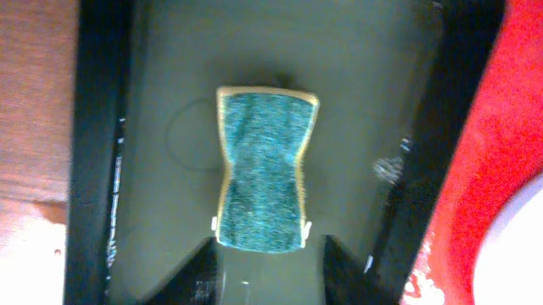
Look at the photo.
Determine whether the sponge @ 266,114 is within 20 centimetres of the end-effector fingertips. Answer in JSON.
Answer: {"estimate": true}
